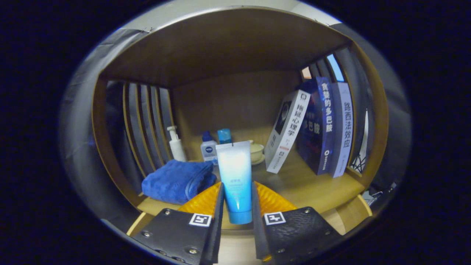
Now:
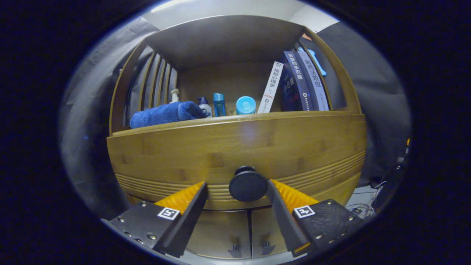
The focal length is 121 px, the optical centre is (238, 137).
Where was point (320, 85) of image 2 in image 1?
[349, 144]
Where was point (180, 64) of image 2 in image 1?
[170, 82]
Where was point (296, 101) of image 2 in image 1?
[314, 151]
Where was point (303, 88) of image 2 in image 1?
[328, 144]
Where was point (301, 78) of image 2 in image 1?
[330, 129]
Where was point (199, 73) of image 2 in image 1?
[196, 90]
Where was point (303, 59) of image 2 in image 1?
[342, 100]
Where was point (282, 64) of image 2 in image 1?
[308, 96]
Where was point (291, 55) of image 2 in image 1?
[326, 85]
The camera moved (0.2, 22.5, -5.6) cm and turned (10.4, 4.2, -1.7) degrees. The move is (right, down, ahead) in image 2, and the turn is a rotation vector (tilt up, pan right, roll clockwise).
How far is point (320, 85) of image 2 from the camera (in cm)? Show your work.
Same point in image 1: (349, 144)
Lens distortion: too large to triangulate
Depth ≈ 24.6 cm
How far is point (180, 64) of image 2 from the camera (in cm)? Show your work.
Same point in image 1: (170, 82)
Lens distortion: too large to triangulate
Depth ≈ 41.5 cm
